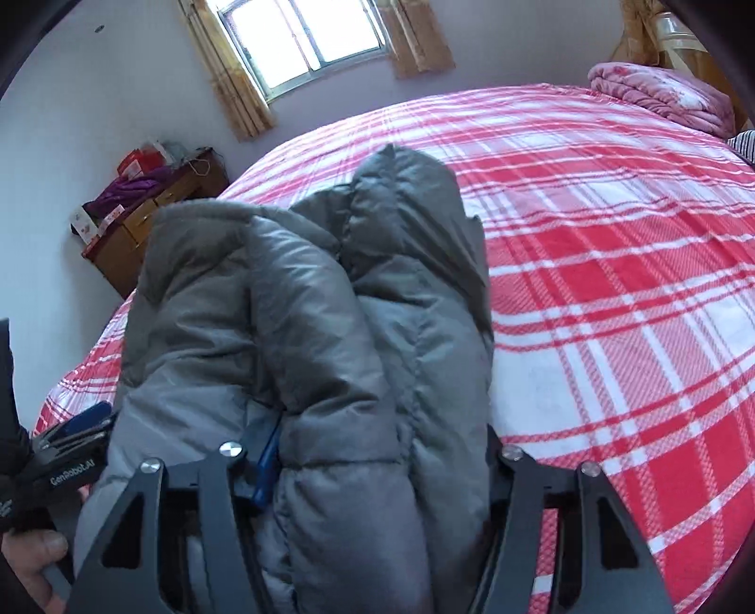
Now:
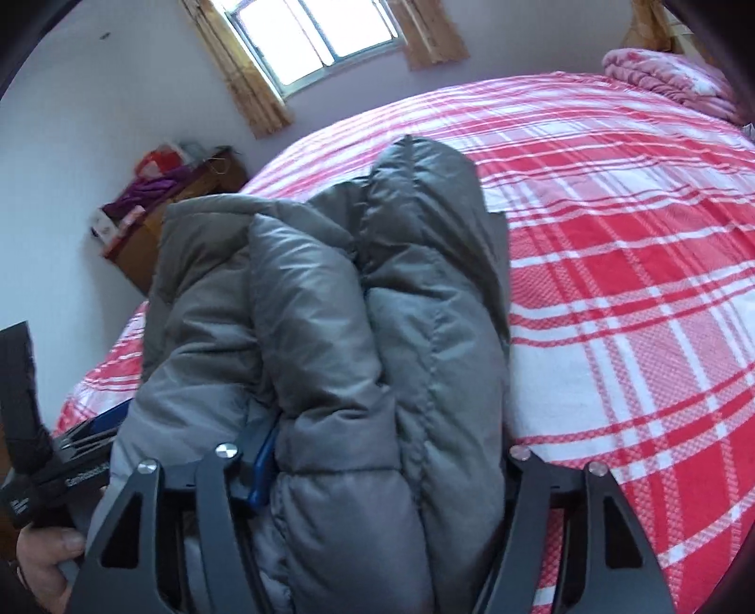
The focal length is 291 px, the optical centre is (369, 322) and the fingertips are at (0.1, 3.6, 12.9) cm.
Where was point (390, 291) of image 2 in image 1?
[376, 299]
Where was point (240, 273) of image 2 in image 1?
[233, 279]
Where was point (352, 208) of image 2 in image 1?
[334, 216]
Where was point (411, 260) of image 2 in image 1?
[395, 269]
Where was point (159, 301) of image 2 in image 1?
[145, 303]
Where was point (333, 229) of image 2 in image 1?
[324, 234]
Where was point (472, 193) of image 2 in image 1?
[452, 203]
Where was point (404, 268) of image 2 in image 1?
[388, 277]
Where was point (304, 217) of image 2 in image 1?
[292, 223]
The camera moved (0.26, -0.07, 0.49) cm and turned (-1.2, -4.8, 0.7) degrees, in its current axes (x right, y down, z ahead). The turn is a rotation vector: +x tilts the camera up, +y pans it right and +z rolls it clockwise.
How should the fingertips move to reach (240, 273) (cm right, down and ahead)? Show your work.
Match in image 1: (233, 279)
Lens distortion: too large to triangulate
Estimated depth ≈ 12.4 cm
Right of the camera ≈ -5.9 cm
Down from the camera ≈ -2.2 cm
Offset = (right, down, depth) − fingertips = (-5.9, -2.2, 12.4) − (0.1, 3.6, 12.9) = (-6.0, -5.8, -0.5) cm
Between the fingers? no
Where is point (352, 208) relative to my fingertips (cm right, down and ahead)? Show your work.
Match in image 1: (334, 216)
Lens distortion: small
With the camera's turn undone = (334, 216) rotated by (1.2, 4.8, -0.7) degrees = (357, 210)
Shift in x = 357 − 352 = 5 px, too small to triangulate
Estimated depth ≈ 14.2 cm
Right of the camera ≈ -0.8 cm
Down from the camera ≈ -5.9 cm
Offset = (right, down, depth) − fingertips = (-0.8, -5.9, 14.2) − (0.1, 3.6, 12.9) = (-0.9, -9.5, 1.3) cm
Between the fingers? no
